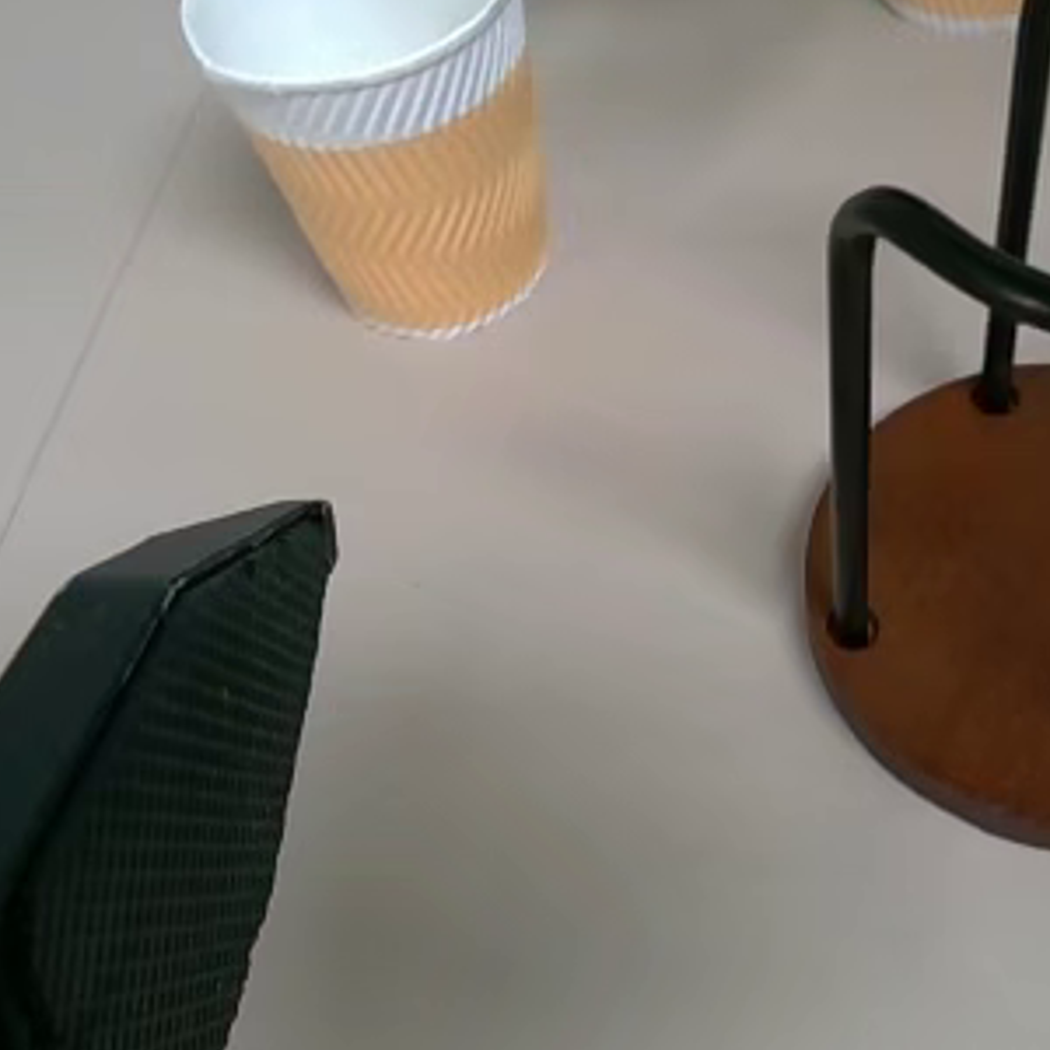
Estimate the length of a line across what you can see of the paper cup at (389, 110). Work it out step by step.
Real span ~ 6.1 cm
Endpoints: (247, 126), (532, 94)
Span in pixels = sqrt((532 - 247)**2 + (126 - 94)**2) = 287 px
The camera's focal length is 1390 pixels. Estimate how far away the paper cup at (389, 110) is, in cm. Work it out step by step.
Distance = focal length * real span / span in pixels = 1390 * 6.1 / 287 = 29.5 cm
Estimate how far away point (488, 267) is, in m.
0.33
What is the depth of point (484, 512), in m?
0.30
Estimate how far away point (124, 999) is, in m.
0.07
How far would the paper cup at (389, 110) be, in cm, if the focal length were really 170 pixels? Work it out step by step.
Distance = focal length * real span / span in pixels = 170 * 6.1 / 287 = 3.6 cm
